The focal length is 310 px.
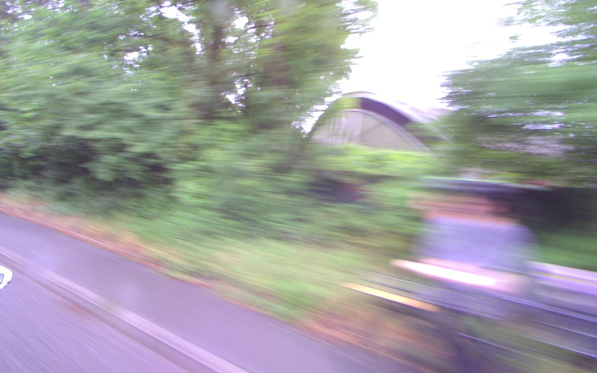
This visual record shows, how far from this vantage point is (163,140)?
242 inches

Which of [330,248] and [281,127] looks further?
[281,127]

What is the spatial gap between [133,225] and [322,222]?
3.65m

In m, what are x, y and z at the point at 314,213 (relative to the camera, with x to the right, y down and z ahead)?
(0.28, 0.35, 6.10)

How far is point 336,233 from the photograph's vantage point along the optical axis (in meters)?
5.50

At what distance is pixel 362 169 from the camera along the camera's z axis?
775cm

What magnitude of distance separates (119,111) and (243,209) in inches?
142

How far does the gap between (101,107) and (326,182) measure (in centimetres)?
525

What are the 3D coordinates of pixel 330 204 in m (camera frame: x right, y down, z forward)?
(0.70, 0.20, 6.99)

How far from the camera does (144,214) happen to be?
20.8 feet

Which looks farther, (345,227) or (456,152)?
(345,227)

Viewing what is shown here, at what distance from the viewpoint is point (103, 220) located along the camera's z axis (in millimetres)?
5950

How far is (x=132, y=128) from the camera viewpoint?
6521 millimetres

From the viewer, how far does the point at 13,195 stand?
8593 mm

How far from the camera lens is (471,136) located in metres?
3.89

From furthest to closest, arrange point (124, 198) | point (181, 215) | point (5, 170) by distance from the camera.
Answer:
point (5, 170), point (124, 198), point (181, 215)

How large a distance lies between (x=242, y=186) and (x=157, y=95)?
10.8 ft

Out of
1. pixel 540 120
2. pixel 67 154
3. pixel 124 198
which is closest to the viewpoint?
pixel 540 120

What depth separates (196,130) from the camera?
26.0 feet

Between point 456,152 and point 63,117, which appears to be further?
point 63,117

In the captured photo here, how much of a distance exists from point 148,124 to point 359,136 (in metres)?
16.3

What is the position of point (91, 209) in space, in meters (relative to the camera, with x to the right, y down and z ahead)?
(-4.90, 0.33, 7.23)

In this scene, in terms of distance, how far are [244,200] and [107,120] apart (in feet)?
11.6
